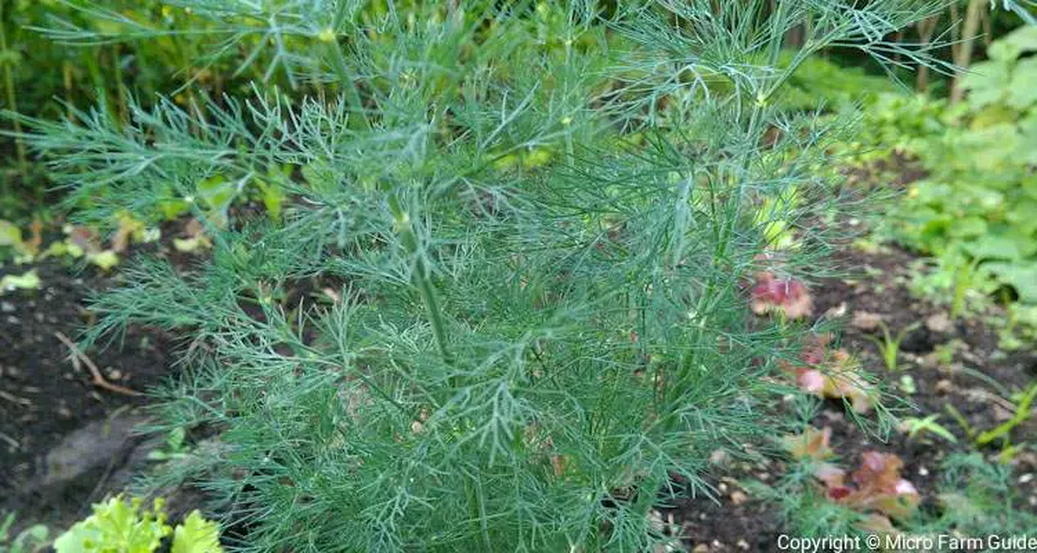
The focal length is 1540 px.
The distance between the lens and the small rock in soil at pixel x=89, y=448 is 4.5 feet.
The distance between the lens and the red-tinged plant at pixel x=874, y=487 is 4.2 feet.
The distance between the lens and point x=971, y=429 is 4.6 feet.
